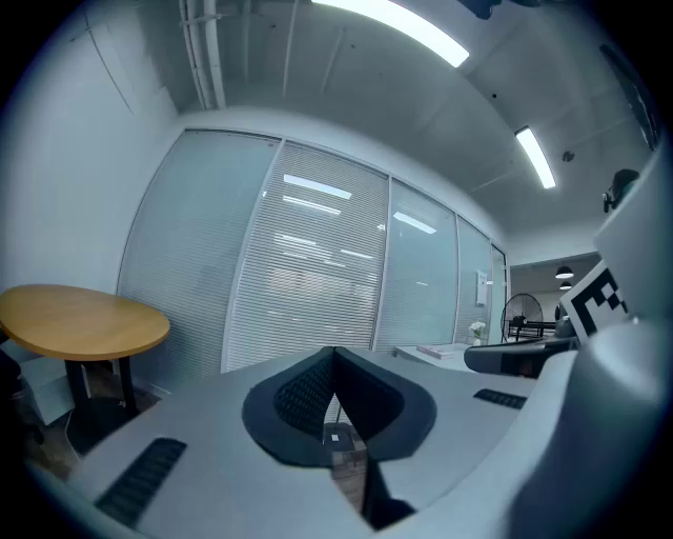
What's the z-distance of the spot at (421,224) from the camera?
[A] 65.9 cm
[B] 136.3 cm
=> [B] 136.3 cm
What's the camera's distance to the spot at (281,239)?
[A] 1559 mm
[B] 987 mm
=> [B] 987 mm
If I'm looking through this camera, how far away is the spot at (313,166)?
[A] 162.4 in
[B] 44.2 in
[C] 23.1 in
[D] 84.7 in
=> [B] 44.2 in
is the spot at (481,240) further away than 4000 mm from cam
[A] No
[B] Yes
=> [A] No
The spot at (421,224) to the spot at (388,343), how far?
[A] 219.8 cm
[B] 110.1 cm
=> [B] 110.1 cm
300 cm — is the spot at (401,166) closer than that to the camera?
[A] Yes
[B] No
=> [A] Yes
